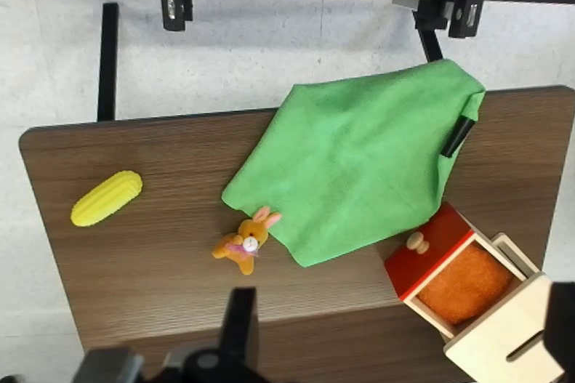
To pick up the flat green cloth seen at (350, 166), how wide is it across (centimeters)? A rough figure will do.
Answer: 21 cm.
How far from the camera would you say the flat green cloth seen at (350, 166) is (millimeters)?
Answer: 609 mm.
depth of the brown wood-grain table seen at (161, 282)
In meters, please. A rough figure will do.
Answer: 0.67 m.
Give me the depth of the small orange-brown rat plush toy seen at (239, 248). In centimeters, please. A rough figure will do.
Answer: 63 cm.
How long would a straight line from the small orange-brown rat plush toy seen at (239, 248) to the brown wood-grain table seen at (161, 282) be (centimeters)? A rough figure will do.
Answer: 12 cm.
